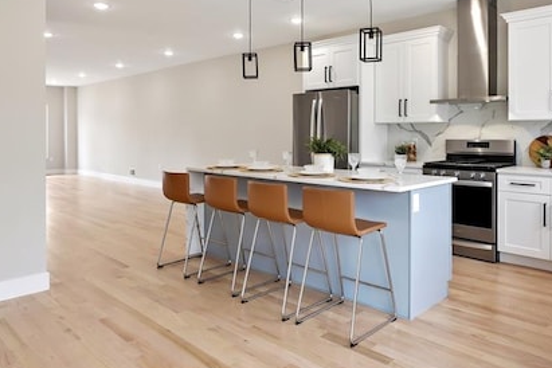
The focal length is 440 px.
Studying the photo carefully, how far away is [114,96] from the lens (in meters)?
11.6

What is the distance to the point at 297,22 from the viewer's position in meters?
5.61

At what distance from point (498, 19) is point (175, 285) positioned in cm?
421

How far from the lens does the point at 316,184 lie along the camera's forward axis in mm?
3185

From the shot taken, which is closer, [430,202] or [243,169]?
[430,202]

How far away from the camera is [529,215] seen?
3.83m

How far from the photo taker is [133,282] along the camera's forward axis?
3797mm

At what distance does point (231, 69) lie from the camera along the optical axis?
8060 mm

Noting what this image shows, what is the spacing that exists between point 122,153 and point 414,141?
830cm

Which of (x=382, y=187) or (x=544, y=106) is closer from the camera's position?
(x=382, y=187)

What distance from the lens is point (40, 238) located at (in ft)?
12.0

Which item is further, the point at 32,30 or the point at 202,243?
the point at 202,243

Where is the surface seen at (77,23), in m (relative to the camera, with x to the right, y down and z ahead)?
(-2.68, -2.19, 6.01)

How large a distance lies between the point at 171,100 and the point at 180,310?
7228mm

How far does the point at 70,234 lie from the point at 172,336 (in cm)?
348

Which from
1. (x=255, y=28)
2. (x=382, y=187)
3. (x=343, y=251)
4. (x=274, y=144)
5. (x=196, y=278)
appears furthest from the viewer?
(x=274, y=144)

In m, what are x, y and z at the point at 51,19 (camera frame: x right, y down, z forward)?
(-2.90, -2.15, 5.79)

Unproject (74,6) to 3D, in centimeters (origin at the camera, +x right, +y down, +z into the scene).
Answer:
(-234, -209, 516)

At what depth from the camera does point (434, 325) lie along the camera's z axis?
111 inches

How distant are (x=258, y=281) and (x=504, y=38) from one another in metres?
3.57

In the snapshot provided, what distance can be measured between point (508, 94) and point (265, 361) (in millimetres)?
3526

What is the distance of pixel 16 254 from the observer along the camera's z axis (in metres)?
3.56

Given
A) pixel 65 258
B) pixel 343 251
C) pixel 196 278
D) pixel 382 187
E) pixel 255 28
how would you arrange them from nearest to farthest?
pixel 382 187, pixel 343 251, pixel 196 278, pixel 65 258, pixel 255 28
